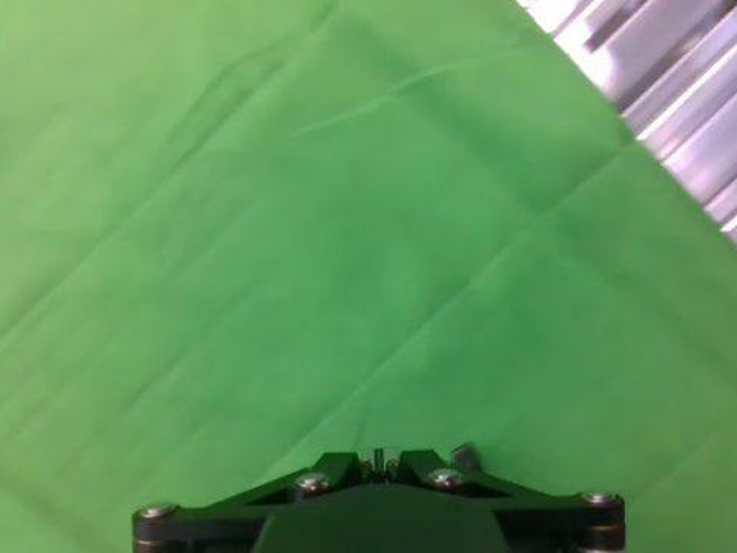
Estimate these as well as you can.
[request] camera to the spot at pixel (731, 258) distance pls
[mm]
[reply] 410 mm
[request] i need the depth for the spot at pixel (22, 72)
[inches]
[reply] 17.0 in
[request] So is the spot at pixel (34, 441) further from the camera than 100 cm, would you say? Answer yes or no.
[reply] No
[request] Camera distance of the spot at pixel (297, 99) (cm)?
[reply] 42.8 cm
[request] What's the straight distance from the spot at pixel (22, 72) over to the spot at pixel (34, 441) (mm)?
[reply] 235 mm
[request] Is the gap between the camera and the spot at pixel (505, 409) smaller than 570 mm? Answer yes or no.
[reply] Yes
